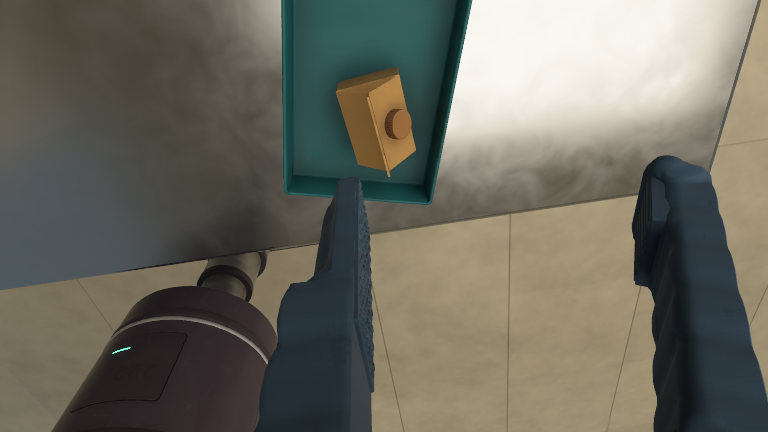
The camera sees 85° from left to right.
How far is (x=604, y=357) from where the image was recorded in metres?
2.164

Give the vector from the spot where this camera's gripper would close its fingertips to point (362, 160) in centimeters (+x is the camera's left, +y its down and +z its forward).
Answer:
(1.6, -6.0, 27.7)

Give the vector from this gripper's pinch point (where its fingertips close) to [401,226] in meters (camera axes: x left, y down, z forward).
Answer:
(-0.033, 0.019, 0.390)

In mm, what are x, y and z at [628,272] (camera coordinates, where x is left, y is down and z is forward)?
(-1084, 250, 1861)

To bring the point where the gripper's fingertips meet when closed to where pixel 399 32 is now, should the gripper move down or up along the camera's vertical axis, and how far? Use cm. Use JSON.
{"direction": "up", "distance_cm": 19.5}

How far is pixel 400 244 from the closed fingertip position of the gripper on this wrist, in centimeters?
152.6

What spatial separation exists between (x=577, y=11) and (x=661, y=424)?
46.7 centimetres

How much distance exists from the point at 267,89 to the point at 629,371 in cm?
246.7

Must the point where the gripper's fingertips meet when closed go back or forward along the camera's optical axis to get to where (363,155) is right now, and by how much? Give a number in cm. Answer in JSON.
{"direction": "forward", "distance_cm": 27.0}

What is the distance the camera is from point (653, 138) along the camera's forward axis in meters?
0.539

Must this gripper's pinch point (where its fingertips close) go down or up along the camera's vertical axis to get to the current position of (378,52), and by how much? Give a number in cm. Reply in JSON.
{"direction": "up", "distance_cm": 17.7}

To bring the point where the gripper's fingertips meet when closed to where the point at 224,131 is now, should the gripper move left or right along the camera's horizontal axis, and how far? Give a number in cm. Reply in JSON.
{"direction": "left", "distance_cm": 18.4}

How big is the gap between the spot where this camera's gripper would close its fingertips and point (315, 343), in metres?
0.101

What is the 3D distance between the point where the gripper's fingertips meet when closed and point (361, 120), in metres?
0.257

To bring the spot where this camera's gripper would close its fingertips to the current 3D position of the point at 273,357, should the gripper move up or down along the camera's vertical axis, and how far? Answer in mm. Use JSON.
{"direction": "down", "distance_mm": 40}

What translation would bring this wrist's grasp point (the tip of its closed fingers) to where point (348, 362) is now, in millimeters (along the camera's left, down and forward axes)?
(0, 40, -101)

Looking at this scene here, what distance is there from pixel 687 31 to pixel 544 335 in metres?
1.825

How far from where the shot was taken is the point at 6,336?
1896 mm

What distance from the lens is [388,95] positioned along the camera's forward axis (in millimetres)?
433

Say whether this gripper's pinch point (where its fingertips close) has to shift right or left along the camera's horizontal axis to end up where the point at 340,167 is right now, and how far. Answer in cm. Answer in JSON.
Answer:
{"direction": "left", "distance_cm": 4.7}
